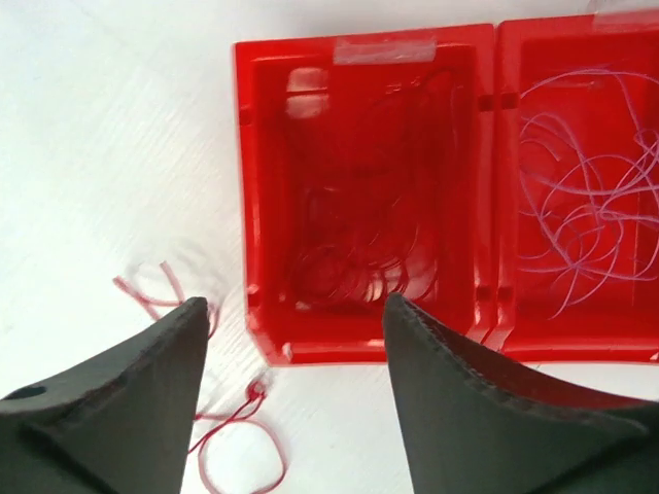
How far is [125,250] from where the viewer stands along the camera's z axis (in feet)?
0.987

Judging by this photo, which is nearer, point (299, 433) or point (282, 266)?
point (282, 266)

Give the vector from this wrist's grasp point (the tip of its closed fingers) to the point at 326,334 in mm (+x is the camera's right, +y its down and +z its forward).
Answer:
(10, 33, 115)

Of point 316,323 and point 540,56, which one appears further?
point 316,323

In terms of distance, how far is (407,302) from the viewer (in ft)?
0.444

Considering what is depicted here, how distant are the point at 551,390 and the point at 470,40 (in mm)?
177

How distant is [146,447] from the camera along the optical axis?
0.087 meters

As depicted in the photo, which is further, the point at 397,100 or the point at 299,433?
the point at 299,433

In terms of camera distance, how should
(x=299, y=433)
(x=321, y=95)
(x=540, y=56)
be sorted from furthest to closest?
(x=299, y=433), (x=321, y=95), (x=540, y=56)

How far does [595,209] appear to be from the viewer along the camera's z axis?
283 mm

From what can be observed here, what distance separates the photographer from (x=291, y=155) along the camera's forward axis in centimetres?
28.5

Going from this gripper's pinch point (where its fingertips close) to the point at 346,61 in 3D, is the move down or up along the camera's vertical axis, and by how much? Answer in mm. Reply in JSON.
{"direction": "up", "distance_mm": 104}

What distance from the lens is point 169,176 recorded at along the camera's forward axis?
0.293m

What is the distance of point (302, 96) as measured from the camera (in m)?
0.272

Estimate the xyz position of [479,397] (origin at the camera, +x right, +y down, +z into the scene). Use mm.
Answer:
(24, 25, 74)

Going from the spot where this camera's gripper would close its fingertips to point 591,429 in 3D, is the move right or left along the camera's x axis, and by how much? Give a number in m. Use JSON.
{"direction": "right", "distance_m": 0.038}

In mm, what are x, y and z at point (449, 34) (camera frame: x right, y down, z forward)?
(54, -96, 204)

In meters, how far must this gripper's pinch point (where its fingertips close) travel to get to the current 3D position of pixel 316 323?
0.127

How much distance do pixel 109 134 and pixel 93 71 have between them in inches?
1.66

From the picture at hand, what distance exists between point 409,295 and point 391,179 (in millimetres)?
76

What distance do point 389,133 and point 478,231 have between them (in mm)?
95

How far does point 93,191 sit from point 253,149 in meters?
0.151

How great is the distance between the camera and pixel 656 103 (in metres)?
0.262

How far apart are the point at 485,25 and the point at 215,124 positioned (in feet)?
0.553

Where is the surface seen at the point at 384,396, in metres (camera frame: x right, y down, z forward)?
(0.038, 0.104, 0.310)

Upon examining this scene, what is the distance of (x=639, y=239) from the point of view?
0.906ft

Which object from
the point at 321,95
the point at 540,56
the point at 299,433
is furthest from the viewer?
the point at 299,433
